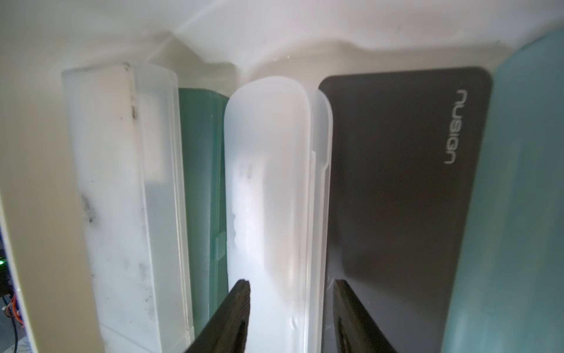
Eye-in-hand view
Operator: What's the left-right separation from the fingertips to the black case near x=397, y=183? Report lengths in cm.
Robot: For the black case near x=397, y=183: 5.1 centimeters right.
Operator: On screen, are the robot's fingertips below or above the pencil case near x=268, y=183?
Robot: In the camera image, the robot's fingertips are below the pencil case near x=268, y=183.
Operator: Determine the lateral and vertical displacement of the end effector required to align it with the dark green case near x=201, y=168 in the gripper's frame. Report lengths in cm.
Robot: Roughly 6.0 centimeters left and 3.3 centimeters up.
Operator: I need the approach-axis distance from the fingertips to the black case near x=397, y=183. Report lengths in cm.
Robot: 2.1 centimeters forward.
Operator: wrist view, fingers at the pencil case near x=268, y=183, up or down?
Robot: Move the hand up.
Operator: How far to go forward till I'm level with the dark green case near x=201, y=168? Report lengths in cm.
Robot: The dark green case near x=201, y=168: 6.1 centimeters.
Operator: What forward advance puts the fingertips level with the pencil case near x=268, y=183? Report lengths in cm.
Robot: Looks like 3.8 centimeters.
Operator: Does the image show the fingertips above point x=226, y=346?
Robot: Yes.
